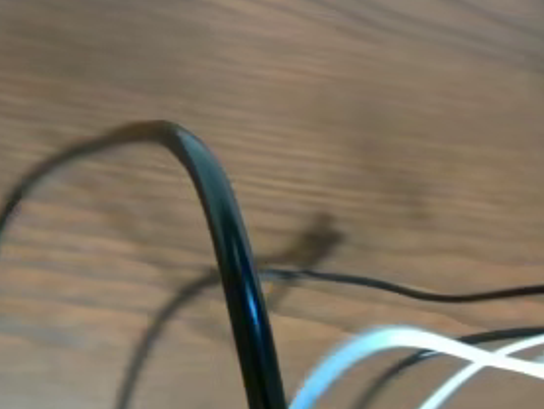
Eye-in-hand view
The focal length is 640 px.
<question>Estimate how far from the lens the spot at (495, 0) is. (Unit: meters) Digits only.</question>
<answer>0.479</answer>
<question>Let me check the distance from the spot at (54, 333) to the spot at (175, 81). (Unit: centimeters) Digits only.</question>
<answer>15.0</answer>
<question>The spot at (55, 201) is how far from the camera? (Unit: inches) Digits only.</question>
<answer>12.6</answer>
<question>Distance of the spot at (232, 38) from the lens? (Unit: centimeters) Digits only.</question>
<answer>37.9</answer>
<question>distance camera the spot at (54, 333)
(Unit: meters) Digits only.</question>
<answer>0.310</answer>
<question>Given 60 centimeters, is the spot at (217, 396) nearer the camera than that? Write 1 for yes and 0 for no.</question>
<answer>1</answer>
